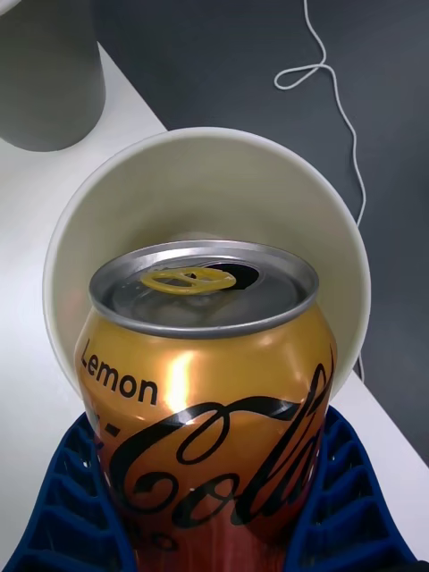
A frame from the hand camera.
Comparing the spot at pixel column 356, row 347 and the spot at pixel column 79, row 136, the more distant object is the spot at pixel column 79, row 136.
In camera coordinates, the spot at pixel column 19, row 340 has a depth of 43.3 centimeters.
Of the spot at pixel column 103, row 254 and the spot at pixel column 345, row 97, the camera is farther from the spot at pixel column 345, row 97.
